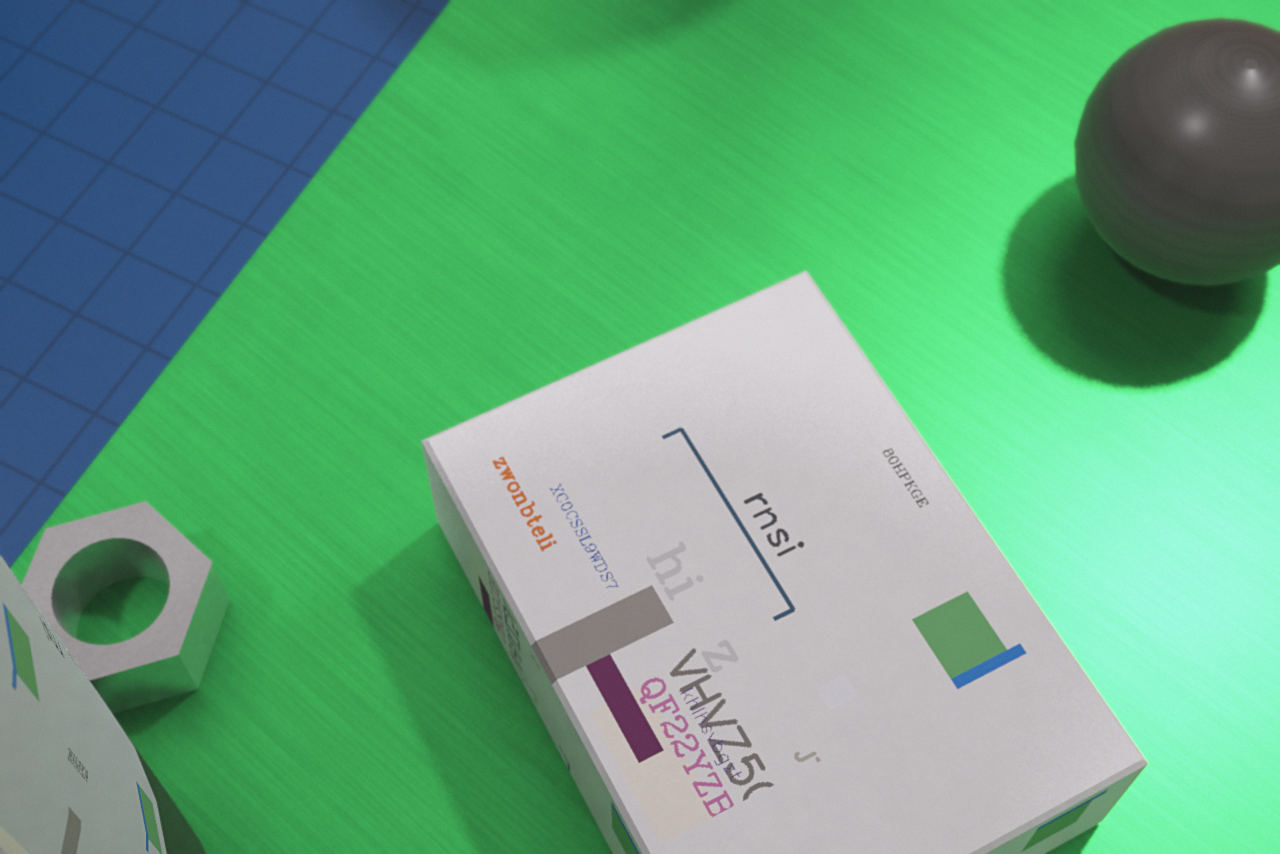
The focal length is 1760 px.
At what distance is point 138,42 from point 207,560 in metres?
0.116

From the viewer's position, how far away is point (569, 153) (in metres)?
0.311

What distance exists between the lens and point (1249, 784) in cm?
25.5

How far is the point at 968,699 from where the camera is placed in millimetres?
233

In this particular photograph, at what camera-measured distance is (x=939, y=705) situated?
232 millimetres

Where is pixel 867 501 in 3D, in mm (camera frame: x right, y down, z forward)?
(32, 10, 247)

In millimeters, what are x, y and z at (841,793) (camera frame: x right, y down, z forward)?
(26, 47, 226)

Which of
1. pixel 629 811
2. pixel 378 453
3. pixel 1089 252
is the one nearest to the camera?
pixel 629 811

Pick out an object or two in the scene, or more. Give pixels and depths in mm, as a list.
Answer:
- box (770, 605): 239 mm

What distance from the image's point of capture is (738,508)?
0.808ft

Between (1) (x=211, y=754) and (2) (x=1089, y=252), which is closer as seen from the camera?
(1) (x=211, y=754)

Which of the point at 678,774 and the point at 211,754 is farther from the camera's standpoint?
the point at 211,754

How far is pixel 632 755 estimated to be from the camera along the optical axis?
8.99 inches

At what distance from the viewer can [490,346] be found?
291 mm

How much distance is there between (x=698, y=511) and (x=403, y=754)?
0.186ft

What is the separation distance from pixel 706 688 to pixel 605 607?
0.018 metres

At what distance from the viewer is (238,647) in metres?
0.264

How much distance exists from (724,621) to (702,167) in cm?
10.2
